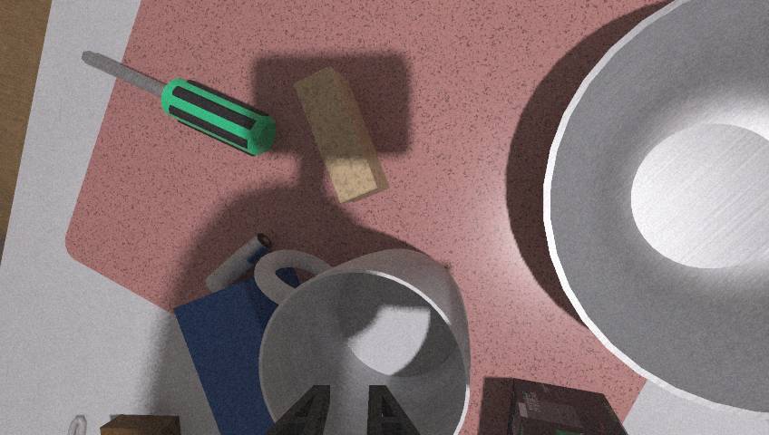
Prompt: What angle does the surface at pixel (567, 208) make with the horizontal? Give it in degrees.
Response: 57 deg

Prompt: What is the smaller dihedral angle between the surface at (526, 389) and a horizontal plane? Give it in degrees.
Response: 90 deg

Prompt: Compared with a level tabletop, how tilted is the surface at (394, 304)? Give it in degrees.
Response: 0 deg

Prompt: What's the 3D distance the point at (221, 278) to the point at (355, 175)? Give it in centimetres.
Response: 12.1 cm

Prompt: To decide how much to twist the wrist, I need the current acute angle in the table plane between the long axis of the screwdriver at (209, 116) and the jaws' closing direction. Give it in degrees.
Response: 24 deg

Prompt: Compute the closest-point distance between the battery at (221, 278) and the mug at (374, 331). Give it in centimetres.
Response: 3.3 cm

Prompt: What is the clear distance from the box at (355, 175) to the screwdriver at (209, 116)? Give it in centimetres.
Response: 2.9 cm

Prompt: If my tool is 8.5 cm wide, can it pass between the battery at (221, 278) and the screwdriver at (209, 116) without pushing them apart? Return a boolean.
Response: false

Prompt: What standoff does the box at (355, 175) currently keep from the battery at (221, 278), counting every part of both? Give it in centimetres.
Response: 6.5 cm

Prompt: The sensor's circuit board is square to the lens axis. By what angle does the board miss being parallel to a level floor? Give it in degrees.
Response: 13 deg

